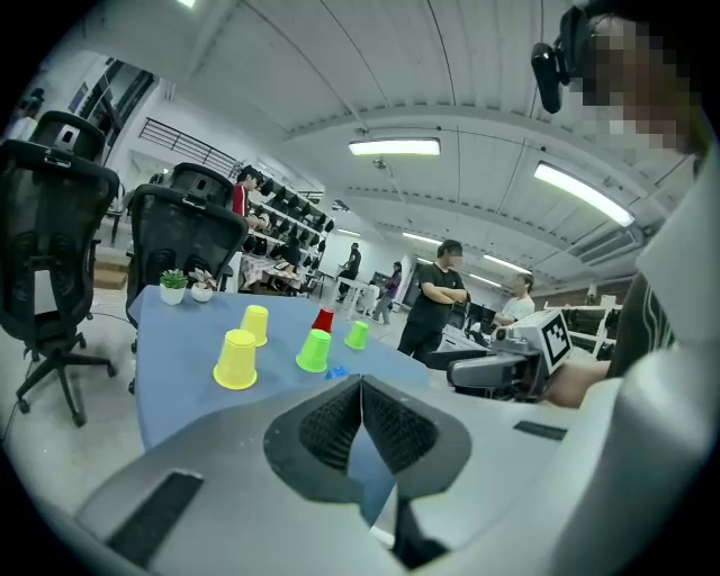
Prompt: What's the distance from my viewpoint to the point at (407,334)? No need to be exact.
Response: I'd say 5 feet.

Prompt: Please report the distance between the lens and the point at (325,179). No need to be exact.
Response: 11 feet from the camera.

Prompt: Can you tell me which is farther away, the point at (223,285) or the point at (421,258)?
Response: That would be the point at (421,258).

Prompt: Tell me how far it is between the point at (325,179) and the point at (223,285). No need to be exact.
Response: The distance is about 11 feet.

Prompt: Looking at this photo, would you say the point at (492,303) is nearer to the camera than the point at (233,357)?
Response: no

